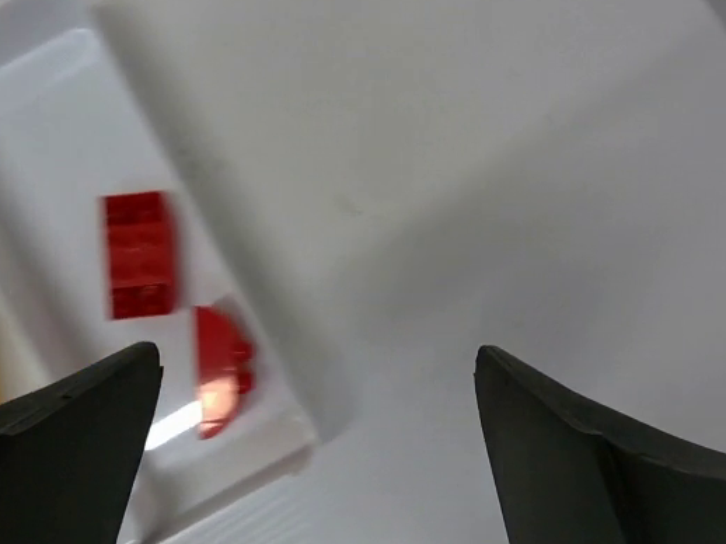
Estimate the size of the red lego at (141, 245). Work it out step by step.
Real size ≈ 6.2 cm
Edges: (138, 194), (146, 316)
Apparent size = √((146 - 138)² + (316 - 194)²) = 122 px
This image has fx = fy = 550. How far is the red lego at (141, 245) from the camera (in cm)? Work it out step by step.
Depth = focal length × real size / apparent size = 550 × 6.2 / 122 = 28.0 cm
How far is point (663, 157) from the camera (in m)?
0.300
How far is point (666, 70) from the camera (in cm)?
30.3
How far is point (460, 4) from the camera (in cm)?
30.5
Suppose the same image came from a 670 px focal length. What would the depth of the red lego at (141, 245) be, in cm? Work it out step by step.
Depth = focal length × real size / apparent size = 670 × 6.2 / 122 = 34.0 cm
